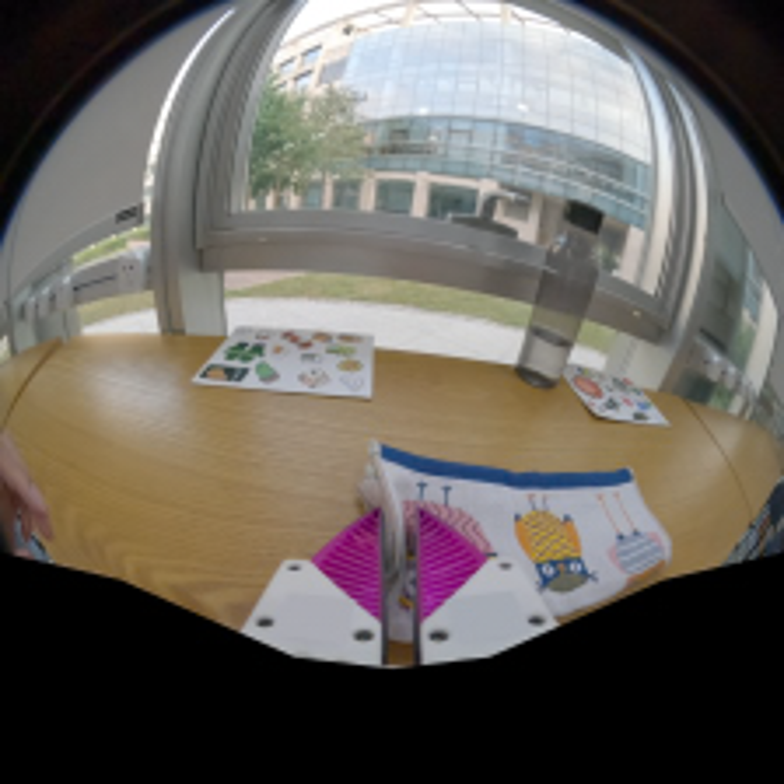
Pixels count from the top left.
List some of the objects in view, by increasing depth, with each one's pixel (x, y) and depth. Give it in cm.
1. clear water bottle: [565, 288]; 30.6 cm
2. white sticker sheet: [271, 358]; 35.5 cm
3. white sticker sheet: [621, 400]; 38.4 cm

